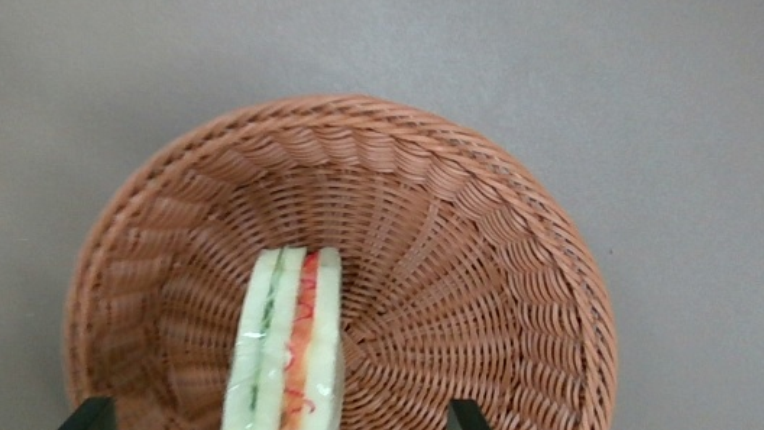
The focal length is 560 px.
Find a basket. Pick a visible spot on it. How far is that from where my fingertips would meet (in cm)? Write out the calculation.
Where the fingertips would meet: at (286, 407), depth ≈ 16.3 cm
Basket: at (476, 296), depth ≈ 32.2 cm
Ahead = object depth - fingertip depth = 32.2 - 16.3 = 15.9 cm
Right of the fingertips ≈ 9.7 cm
Down from the fingertips ≈ -1.3 cm
Total distance = sqrt(ahead^2 + right^2 + down^2) = sqrt(15.9^2 + 9.7^2 + (-1.3)^2) = 18.7 cm
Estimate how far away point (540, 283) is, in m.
0.29
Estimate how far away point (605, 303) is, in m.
0.27
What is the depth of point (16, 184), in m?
0.35
